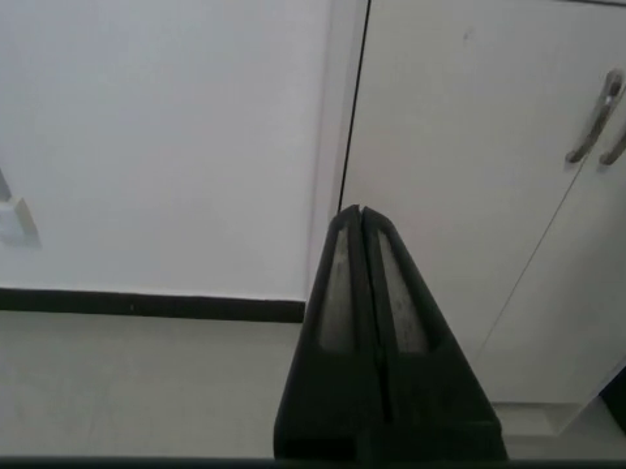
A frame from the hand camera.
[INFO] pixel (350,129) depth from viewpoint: 35.0 centimetres.
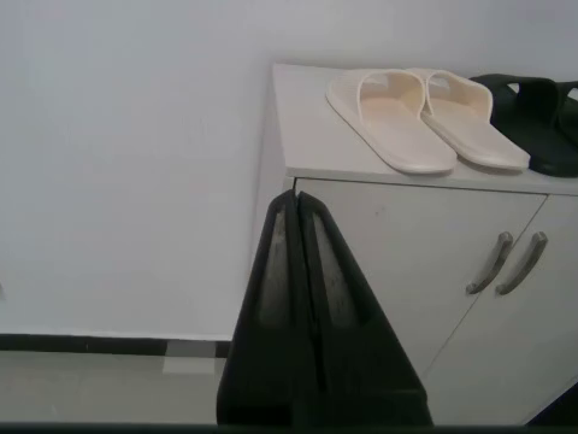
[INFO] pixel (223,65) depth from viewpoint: 49.3 centimetres.
